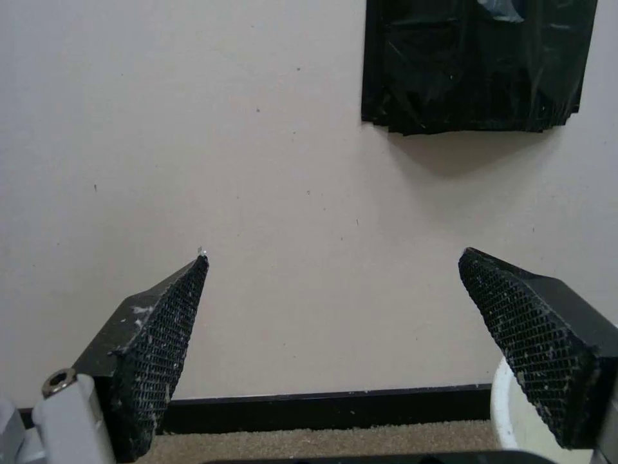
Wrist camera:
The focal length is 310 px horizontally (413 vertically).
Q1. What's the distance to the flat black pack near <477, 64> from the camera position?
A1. 15.9 inches

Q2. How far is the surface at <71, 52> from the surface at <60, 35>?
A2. 0.8 inches

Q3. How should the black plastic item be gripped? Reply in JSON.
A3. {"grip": "gently from both sides", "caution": "avoid tearing the thin plastic"}

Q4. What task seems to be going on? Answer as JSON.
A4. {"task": "reaching to pick up the black plastic item"}

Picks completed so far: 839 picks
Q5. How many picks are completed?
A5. So far, 839 picks are completed.

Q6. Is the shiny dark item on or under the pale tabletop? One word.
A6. On

